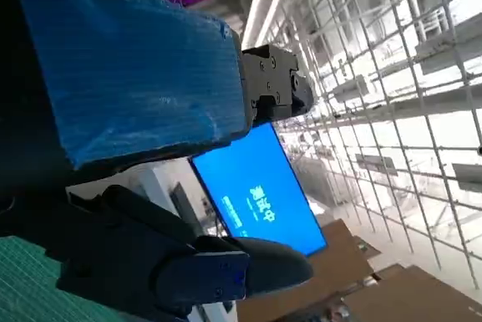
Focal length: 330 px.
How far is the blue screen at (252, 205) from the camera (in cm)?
132.4
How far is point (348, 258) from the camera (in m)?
3.913
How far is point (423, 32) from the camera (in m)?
2.881
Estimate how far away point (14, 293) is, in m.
0.350
